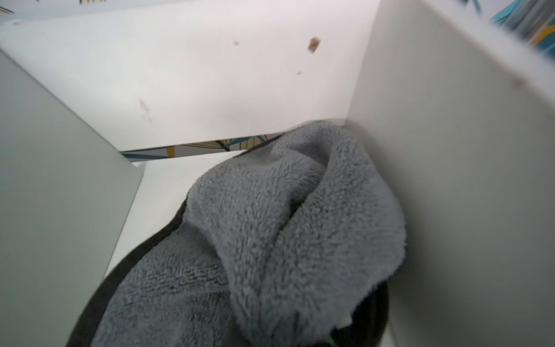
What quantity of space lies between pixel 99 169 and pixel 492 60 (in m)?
0.193

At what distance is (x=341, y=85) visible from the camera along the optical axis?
0.116 meters

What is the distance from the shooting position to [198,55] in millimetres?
99

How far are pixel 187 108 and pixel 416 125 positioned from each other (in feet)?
0.398

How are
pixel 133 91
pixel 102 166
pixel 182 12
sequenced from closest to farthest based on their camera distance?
pixel 182 12 < pixel 133 91 < pixel 102 166

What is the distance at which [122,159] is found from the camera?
0.499 ft

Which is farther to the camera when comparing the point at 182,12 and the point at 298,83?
the point at 298,83

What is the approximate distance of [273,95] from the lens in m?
0.119

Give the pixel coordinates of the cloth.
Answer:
[285, 224]

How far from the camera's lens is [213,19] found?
87 millimetres

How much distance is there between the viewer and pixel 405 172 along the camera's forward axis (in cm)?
8.3

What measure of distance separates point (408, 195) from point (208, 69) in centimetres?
11.2

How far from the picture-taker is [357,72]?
0.362ft

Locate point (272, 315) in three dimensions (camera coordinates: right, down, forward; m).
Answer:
(0.000, 0.048, 0.069)

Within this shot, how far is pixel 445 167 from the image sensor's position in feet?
0.214

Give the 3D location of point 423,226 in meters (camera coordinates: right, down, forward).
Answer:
(0.059, 0.020, 0.076)

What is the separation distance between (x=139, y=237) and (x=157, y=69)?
4.29 inches

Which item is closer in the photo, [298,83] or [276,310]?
[276,310]
